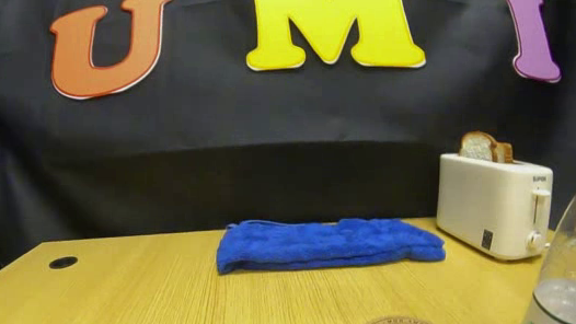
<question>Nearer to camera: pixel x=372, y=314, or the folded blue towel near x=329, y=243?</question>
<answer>It looks like pixel x=372, y=314 is nearer.</answer>
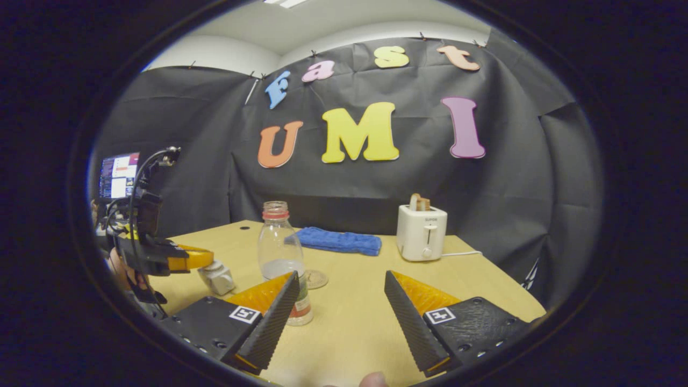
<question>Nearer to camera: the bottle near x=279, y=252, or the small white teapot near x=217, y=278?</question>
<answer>It looks like the bottle is nearer.</answer>
